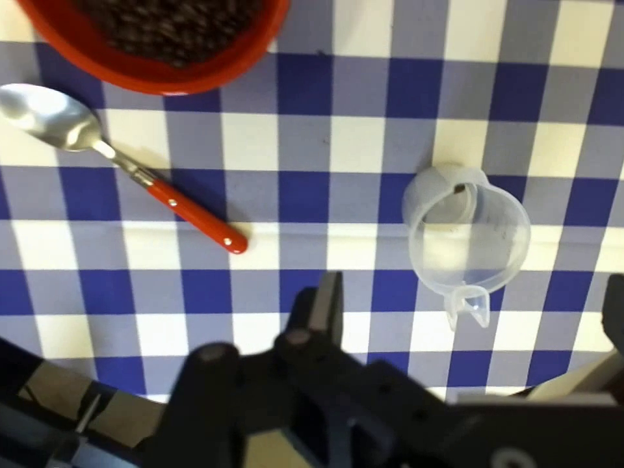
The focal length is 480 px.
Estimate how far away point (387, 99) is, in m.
0.362
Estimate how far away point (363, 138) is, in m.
0.372
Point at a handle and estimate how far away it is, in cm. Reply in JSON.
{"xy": [166, 194], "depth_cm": 36.0}
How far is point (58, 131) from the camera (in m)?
0.333
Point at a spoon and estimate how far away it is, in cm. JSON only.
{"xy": [39, 109], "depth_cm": 32.6}
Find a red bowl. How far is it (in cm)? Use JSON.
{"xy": [65, 26], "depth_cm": 27.5}
